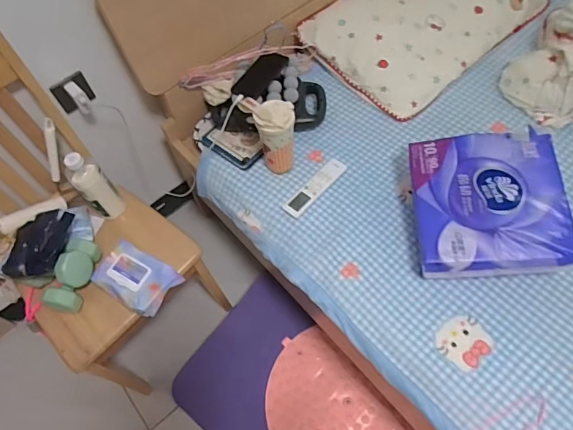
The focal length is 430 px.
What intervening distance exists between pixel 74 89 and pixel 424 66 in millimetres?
881

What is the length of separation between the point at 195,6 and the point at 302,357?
1006 mm

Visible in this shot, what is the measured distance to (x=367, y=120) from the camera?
3.761 feet

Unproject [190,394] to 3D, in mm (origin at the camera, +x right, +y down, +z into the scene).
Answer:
(-294, 547, 1294)

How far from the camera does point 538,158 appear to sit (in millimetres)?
871

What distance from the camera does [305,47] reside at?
3.939 feet

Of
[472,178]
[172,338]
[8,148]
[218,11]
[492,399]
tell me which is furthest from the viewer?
[172,338]

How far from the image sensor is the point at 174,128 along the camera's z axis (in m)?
1.174

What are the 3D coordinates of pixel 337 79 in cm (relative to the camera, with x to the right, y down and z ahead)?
(14.1, -38.1, 121.0)

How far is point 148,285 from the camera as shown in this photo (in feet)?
3.045

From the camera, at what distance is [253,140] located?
1110mm

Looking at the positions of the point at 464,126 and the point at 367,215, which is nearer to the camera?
the point at 367,215

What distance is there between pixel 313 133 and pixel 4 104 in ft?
2.374

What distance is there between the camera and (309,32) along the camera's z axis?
46.81 inches

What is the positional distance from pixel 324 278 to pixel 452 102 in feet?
1.942

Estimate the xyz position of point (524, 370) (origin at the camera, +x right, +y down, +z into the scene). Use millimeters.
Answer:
(448, 293, 829)

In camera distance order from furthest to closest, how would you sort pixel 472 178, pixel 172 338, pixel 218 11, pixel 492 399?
pixel 172 338
pixel 218 11
pixel 472 178
pixel 492 399

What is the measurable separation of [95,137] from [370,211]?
774 mm

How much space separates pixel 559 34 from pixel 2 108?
1.323m

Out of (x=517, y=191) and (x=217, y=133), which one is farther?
(x=217, y=133)

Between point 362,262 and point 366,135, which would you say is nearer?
point 362,262

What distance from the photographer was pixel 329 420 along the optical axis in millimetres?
1202

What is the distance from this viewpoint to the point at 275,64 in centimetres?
105.9
